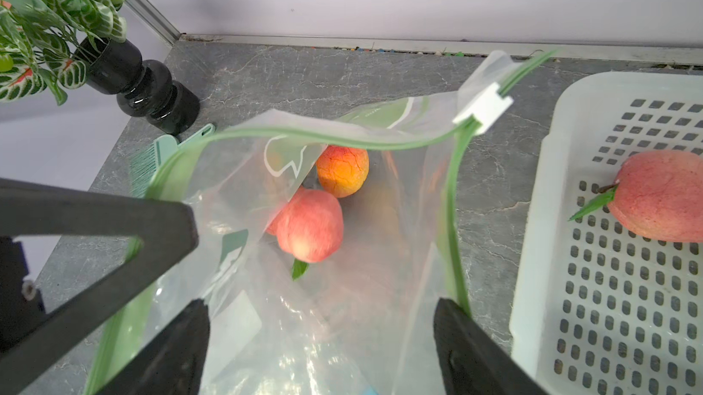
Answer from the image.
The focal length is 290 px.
Is the white basket at (619,316) neither right of the centre nor in the exact middle of the photo?
no

Of the left or right border of the picture, which does the white basket at (619,316) sit nearer to?
right

